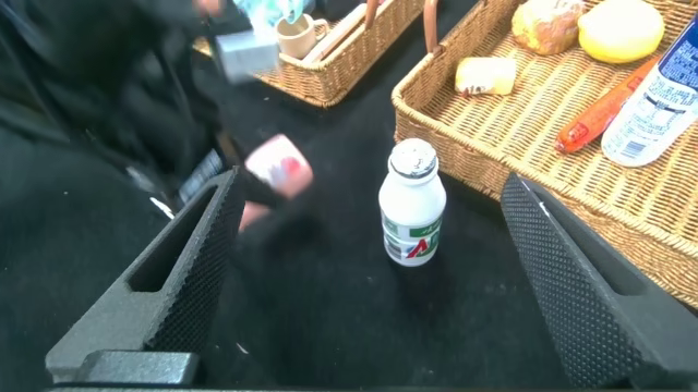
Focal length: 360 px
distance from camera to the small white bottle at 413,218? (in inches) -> 10.3 in.
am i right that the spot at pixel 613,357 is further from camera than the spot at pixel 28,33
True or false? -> False.
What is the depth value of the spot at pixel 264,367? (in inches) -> 12.6 in.
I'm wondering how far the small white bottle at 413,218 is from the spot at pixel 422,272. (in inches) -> 3.9 in.
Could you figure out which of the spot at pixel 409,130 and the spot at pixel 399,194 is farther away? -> The spot at pixel 409,130.
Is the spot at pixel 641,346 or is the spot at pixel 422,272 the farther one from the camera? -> The spot at pixel 422,272.
